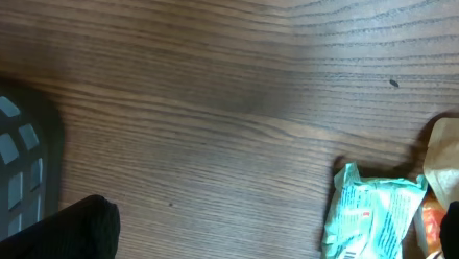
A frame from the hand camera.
**Question:** Where does the teal packet sit, left or right, with respect to the gripper?
1: right
2: left
**Answer:** 1

**Question:** Tell me how much farther the gripper must advance to line up with the teal packet.
1: 317mm
2: 131mm
3: 493mm
4: 204mm
**Answer:** 2

